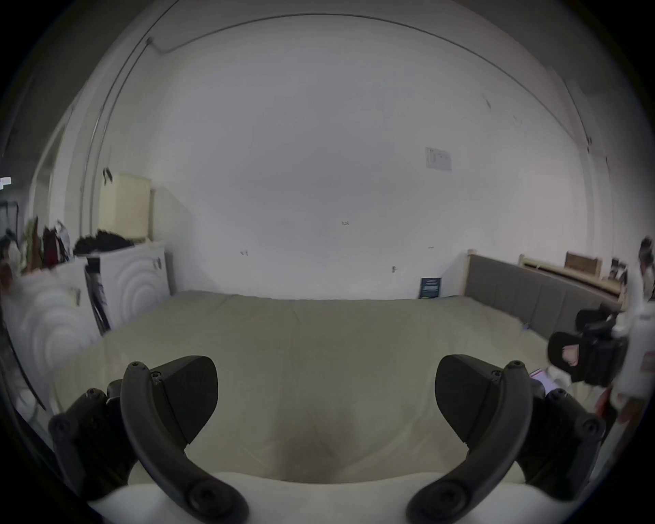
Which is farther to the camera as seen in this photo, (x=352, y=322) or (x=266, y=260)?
(x=266, y=260)

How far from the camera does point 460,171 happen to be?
1129 mm

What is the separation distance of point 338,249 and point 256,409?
977 mm

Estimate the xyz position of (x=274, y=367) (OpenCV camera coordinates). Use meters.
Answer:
(-0.169, 0.330, 0.540)

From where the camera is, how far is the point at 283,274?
3.991ft

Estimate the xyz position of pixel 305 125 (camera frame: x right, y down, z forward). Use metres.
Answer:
(-0.141, -0.884, 1.044)

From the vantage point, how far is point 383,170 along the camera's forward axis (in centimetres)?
112.1

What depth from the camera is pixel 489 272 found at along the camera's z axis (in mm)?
947

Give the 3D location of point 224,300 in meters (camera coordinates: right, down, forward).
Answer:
(-0.605, 0.222, 1.026)

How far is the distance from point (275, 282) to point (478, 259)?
1389mm

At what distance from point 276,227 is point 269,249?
0.467ft

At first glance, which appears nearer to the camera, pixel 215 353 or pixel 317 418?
pixel 317 418

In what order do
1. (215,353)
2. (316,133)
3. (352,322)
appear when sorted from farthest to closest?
(316,133), (352,322), (215,353)

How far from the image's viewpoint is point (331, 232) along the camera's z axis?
1.182 meters

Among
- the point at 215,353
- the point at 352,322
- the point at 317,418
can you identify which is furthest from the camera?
the point at 352,322

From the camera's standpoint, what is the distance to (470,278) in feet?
3.705

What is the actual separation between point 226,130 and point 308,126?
58.4cm

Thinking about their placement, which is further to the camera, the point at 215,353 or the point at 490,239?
the point at 490,239

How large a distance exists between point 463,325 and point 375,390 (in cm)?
61.9

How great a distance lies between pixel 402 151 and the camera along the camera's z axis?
1097 mm

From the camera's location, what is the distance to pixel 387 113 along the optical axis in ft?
3.403

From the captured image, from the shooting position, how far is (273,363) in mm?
560

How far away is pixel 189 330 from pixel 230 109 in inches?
56.08
